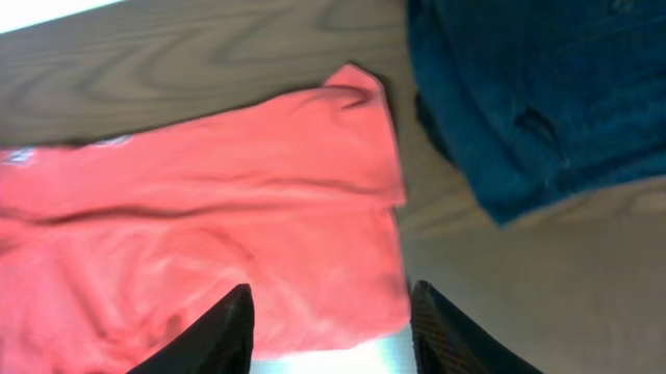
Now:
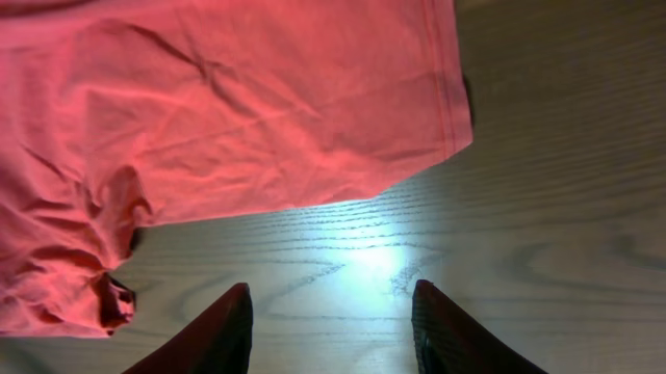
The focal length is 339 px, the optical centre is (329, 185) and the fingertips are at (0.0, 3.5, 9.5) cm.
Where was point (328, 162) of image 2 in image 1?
[318, 324]
